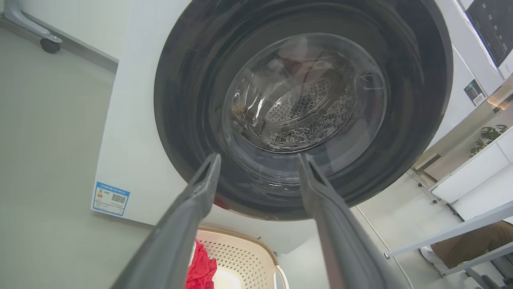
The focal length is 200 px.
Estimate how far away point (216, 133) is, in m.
0.363
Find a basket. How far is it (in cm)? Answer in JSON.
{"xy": [248, 268], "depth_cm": 51.7}
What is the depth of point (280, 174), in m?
0.437
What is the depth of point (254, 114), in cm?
38.1
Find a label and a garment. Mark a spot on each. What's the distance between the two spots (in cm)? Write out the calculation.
Label: pixel (111, 197), depth ≈ 46.6 cm
Garment: pixel (202, 268), depth ≈ 44.8 cm
Difference in the image plane ≈ 27.9 cm
Depth difference = 46.6 - 44.8 = 1.8 cm
Straight-line distance = √(difference in the image plane² + depth difference²) = √(27.9² + 1.8²) = 28.0 cm
